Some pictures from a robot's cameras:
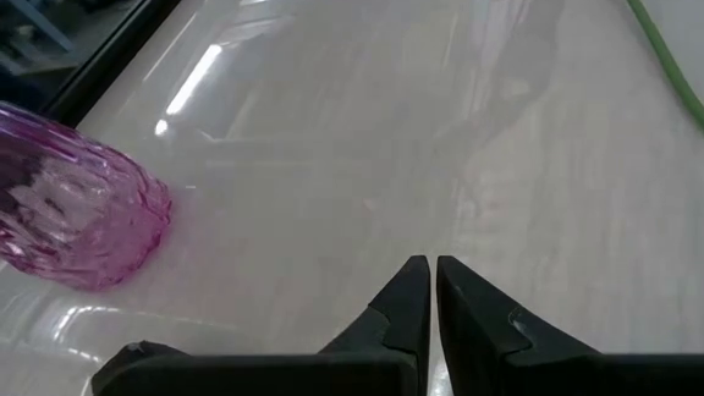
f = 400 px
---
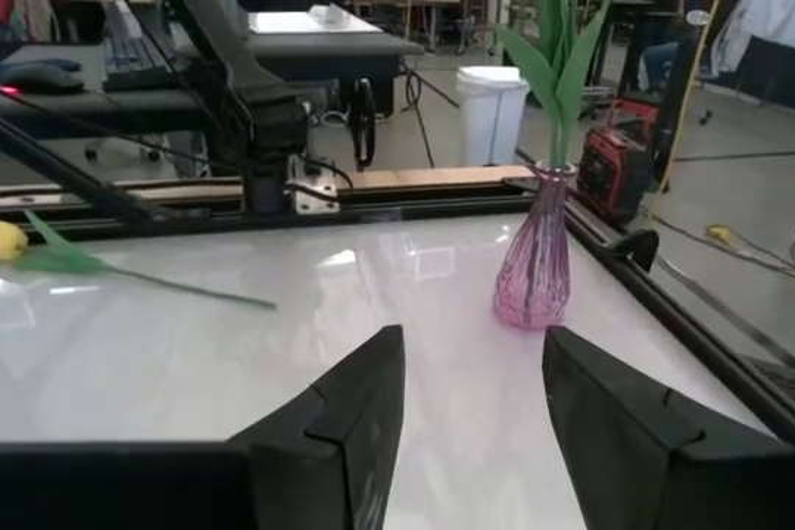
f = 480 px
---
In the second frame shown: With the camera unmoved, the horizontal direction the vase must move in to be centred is left.
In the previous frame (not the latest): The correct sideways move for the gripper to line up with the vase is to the left.
